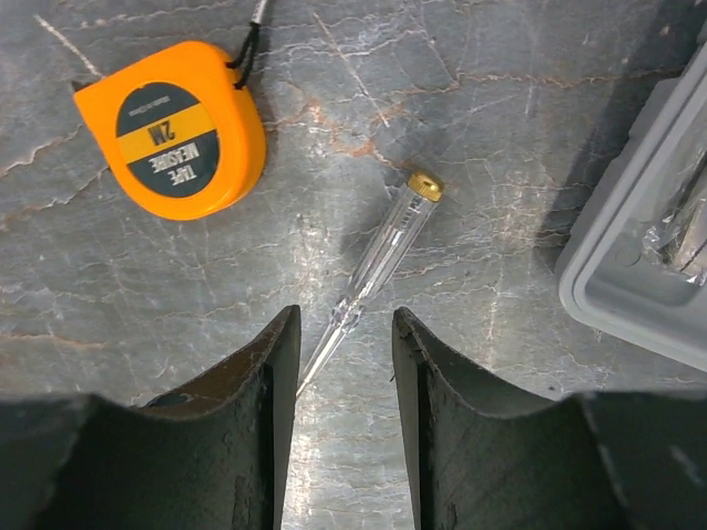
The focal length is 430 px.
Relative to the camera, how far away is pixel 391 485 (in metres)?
0.225

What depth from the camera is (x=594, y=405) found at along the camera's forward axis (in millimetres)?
35

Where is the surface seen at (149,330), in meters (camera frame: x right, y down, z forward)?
(-0.101, 0.032, 0.216)

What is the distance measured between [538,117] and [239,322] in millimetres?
152

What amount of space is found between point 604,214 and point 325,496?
199mm

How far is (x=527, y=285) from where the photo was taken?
0.567ft

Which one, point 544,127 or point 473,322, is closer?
point 544,127

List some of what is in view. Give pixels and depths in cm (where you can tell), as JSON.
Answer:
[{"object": "grey case", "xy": [635, 282], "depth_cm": 15.5}, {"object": "clear tester screwdriver", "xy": [381, 260]}]

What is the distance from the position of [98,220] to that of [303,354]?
11.3 centimetres

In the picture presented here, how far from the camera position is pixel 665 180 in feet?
0.439

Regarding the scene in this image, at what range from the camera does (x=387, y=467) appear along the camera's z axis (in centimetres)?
22.1

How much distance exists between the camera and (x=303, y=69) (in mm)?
157

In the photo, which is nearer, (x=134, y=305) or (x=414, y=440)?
(x=414, y=440)

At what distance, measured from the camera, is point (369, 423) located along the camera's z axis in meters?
0.213

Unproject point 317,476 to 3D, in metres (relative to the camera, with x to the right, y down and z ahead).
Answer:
(-0.018, 0.113, 0.232)

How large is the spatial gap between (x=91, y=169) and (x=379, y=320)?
143mm

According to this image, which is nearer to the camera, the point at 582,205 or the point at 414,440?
the point at 414,440

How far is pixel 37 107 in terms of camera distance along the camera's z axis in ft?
0.596
